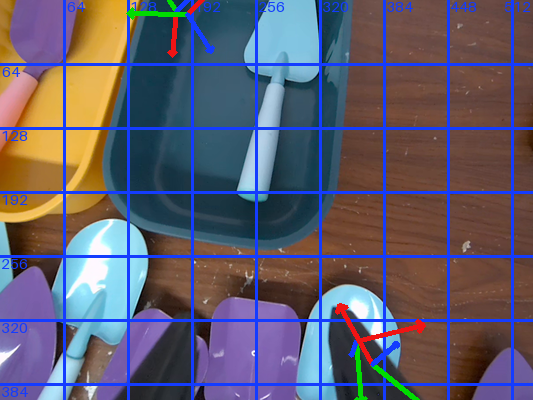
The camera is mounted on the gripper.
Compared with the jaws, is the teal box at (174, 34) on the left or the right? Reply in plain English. To reach the teal box at (174, 34), the hand has to go left.
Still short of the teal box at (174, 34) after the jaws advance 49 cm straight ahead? No.
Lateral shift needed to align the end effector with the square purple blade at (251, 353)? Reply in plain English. The side offset from the fingertips to the square purple blade at (251, 353) works out to 0.5 cm to the left.
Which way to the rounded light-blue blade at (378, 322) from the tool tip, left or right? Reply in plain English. To grasp the rounded light-blue blade at (378, 322), the jaws have to slide right.
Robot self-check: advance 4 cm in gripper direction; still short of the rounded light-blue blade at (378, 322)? Yes.
